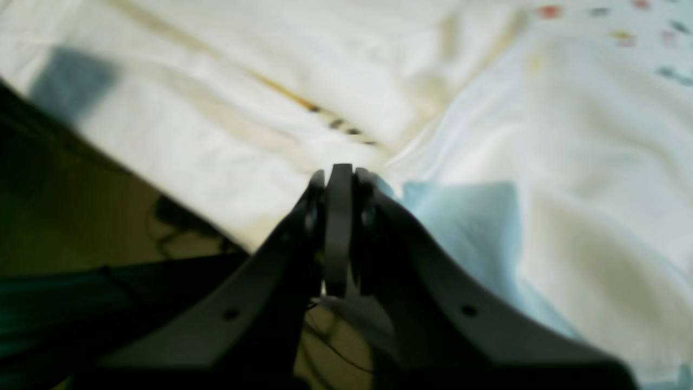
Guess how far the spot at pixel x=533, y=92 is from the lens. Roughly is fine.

About 171 mm.

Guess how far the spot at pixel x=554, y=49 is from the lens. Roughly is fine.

About 173 mm.

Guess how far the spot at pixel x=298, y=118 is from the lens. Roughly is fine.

About 201 mm.

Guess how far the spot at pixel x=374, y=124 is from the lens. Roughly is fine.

About 189 mm.

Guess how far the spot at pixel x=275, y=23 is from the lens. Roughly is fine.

About 211 mm.

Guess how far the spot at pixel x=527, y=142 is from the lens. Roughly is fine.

About 165 mm.

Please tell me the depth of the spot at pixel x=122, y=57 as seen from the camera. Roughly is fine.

About 237 mm.

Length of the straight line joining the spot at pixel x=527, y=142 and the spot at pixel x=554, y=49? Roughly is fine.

About 61 mm.

